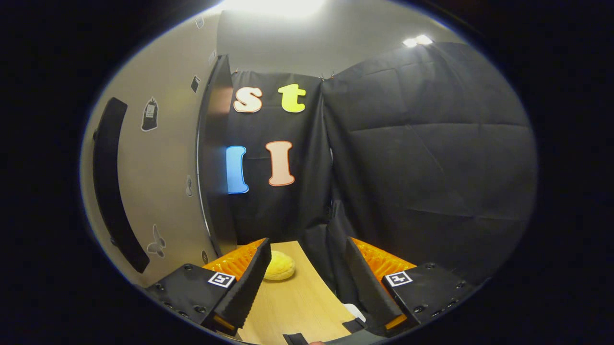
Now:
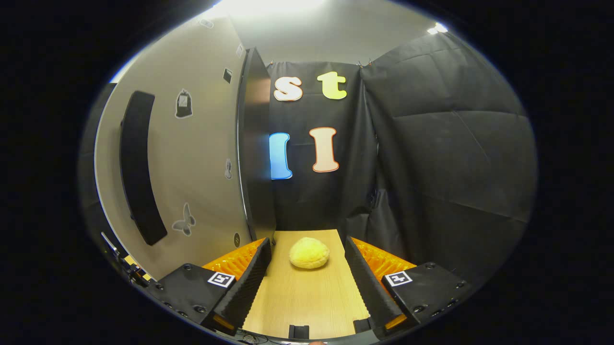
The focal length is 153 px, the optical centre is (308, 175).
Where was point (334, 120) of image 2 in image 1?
[290, 133]
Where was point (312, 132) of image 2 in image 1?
[268, 146]
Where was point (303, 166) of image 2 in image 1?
[259, 180]
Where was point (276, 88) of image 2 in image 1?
[237, 98]
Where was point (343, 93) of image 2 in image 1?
[302, 106]
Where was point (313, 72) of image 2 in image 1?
[275, 84]
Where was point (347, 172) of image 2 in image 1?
[302, 185]
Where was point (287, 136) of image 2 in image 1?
[243, 149]
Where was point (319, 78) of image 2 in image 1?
[280, 90]
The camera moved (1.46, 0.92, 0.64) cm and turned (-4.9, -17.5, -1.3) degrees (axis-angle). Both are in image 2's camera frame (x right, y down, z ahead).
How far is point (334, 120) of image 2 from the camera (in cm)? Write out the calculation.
In image 1: (290, 133)
Lens distortion: too large to triangulate
Depth ~ 82.7 cm
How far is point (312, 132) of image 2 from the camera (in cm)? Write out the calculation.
In image 1: (268, 146)
Lens distortion: too large to triangulate
Depth ~ 82.8 cm
